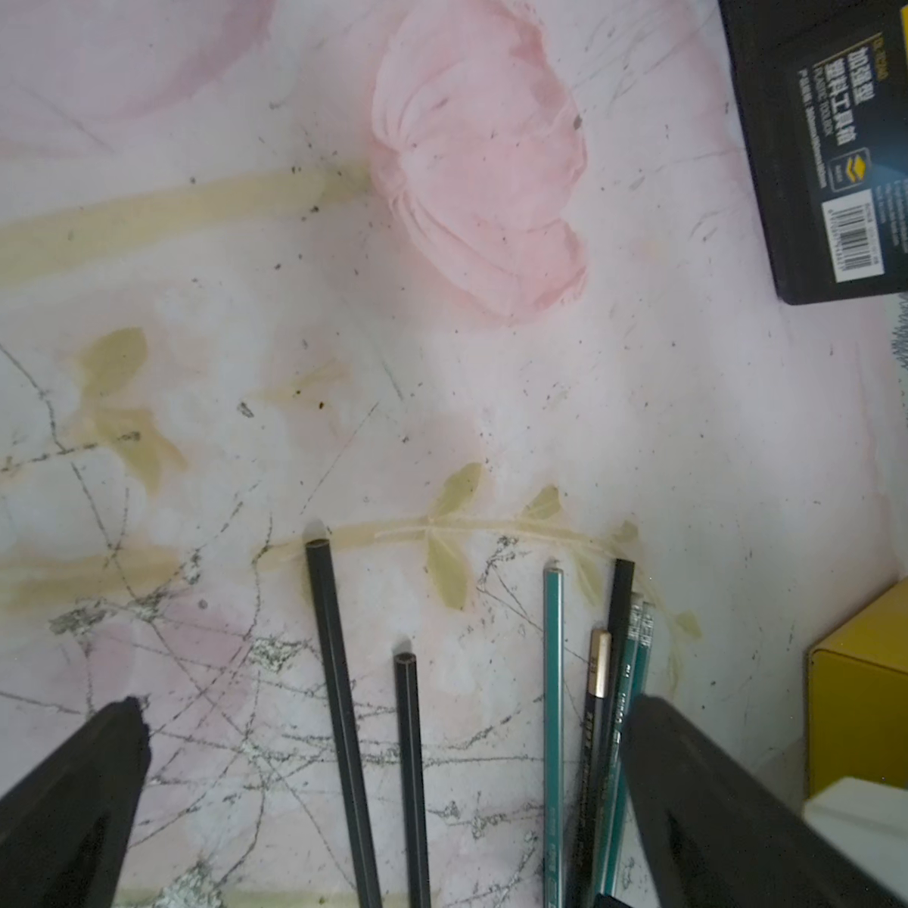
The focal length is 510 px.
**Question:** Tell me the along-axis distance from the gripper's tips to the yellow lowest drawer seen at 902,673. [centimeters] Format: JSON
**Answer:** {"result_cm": 14.4}

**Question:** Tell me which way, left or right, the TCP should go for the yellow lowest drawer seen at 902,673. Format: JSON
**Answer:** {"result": "right"}

